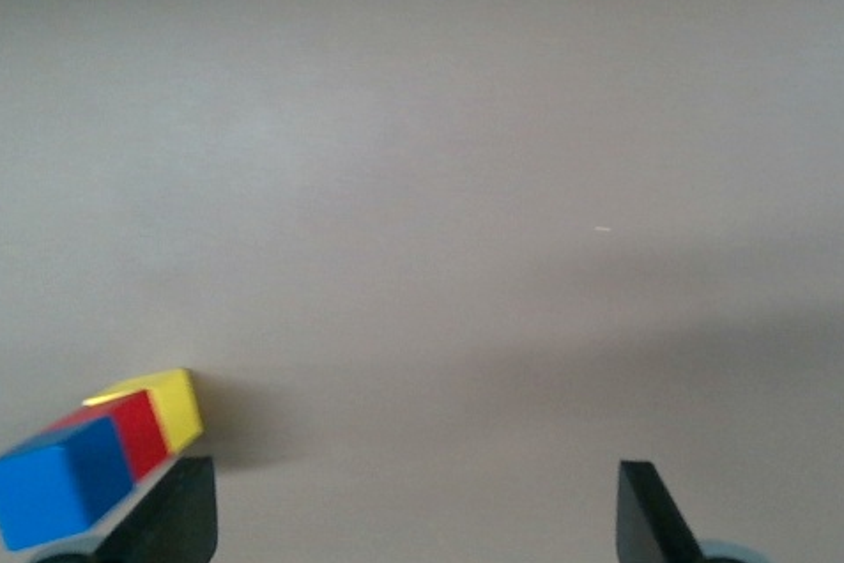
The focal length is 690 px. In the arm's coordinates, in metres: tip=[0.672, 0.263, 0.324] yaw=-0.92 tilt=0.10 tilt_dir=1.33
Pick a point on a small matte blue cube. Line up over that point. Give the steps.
Small matte blue cube: pixel (53, 484)
Going straight down, the gripper lands at: (478, 293)
Gap right in the picture ≈ -0.224 m
Gap up in the picture ≈ -0.082 m
Picture right, in the arm's axes = (cos(yaw), sin(yaw)) = (cos(-0.92), sin(-0.92)) = (0.606, -0.796)
Picture up, in the arm's axes = (-sin(yaw), cos(yaw)) = (0.796, 0.606)
Move = gap right × picture right + gap up × picture up = -0.224 × (0.606, -0.796) + (-0.082) × (0.796, 0.606) = (-0.201, 0.129) m
Target = tip + move = (0.672, 0.263) + (-0.201, 0.129) = (0.471, 0.392) m
Distance to move = √((-0.201)² + 0.129²) = 0.239 m
Lined up before moving (within 0.02 m)? 0.239 ≥ 0.02, so no
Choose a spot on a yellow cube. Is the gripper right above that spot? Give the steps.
Yellow cube: pixel (168, 386)
Going straight down, the gripper lands at: (478, 293)
Gap right in the picture ≈ -0.219 m
Gap up in the picture ≈ -0.061 m
Picture right, in the arm's axes = (cos(yaw), sin(yaw)) = (cos(-0.92), sin(-0.92)) = (0.606, -0.796)
Picture up, in the arm's axes = (-sin(yaw), cos(yaw)) = (0.796, 0.606)
Move = gap right × picture right + gap up × picture up = -0.219 × (0.606, -0.796) + (-0.061) × (0.796, 0.606) = (-0.181, 0.137) m
Target = tip + move = (0.672, 0.263) + (-0.181, 0.137) = (0.491, 0.400) m
Distance to move = √((-0.181)² + 0.137²) = 0.227 m
Lined up (within 0.02 m)? 0.227 ≥ 0.02, so no
